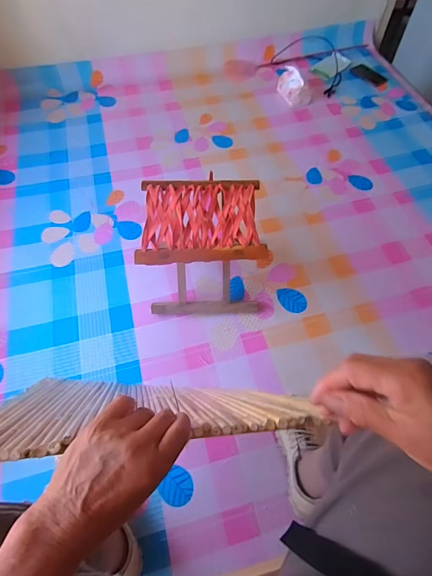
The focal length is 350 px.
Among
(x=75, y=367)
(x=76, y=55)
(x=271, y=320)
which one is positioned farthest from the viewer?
(x=76, y=55)

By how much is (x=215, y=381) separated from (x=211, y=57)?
1.339 meters

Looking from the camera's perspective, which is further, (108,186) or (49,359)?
(108,186)

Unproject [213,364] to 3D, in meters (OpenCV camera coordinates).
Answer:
(-0.007, 0.189, 0.854)

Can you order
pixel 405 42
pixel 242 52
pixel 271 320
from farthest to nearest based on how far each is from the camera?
pixel 405 42 → pixel 242 52 → pixel 271 320

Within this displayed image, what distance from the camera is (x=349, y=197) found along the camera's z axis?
3.704ft

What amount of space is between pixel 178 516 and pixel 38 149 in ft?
3.969

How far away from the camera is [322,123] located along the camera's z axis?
1.291m

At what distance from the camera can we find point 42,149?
1219 mm

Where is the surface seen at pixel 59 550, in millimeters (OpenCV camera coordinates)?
(-108, 180, 238)

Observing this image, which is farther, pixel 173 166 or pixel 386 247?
pixel 173 166

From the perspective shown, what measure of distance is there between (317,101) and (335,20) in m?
0.392

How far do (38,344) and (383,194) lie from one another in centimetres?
108.6

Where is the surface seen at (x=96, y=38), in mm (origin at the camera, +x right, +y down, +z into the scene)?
(-446, -934, 1300)

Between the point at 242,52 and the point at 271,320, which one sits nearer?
the point at 271,320

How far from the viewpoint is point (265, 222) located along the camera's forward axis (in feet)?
3.506

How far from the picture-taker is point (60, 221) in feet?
3.538

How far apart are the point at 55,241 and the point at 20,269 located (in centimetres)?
12.7

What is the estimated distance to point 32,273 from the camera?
98.9 cm

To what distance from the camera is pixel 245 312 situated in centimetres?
91.3

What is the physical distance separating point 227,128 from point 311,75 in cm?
47.0

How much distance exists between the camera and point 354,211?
3.654 feet

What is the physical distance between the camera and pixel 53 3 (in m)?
1.197
